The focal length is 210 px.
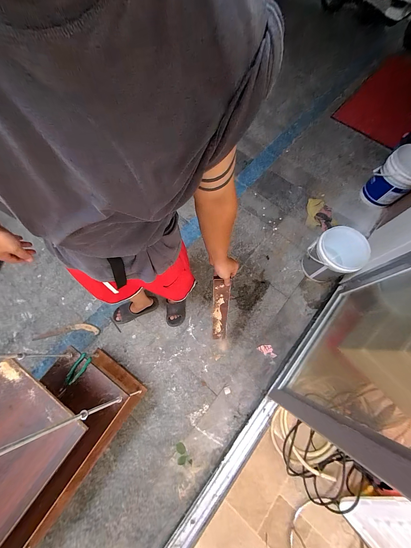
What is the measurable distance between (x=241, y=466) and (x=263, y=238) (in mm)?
1428

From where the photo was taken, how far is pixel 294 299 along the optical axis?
1.500 metres

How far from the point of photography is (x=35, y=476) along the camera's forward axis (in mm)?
621

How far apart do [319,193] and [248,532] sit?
2303 millimetres

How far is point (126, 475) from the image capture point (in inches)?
44.03

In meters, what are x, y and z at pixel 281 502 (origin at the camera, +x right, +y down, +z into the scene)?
(0.384, 1.157, 1.051)

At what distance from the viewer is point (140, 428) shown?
1.184m

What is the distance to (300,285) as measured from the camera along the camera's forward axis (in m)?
1.552

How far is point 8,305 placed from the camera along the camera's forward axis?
141.5 cm

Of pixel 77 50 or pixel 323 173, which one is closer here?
pixel 77 50

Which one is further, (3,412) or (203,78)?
(3,412)

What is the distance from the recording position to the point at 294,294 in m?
1.519

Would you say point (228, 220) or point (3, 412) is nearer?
point (228, 220)

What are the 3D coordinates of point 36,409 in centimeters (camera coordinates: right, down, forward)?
(-55.8, 44.7, 68.7)

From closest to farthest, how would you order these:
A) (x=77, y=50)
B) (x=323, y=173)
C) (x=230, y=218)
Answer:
(x=77, y=50), (x=230, y=218), (x=323, y=173)

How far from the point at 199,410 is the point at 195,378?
0.171 m

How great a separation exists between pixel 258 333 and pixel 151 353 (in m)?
0.715

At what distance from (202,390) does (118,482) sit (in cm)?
61.9

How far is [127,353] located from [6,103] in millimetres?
1370

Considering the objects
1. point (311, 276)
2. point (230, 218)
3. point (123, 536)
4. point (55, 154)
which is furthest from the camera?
point (311, 276)

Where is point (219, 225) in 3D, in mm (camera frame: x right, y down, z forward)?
(36, -122, 525)

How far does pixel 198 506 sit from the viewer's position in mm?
1059

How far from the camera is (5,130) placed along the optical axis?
0.629 ft
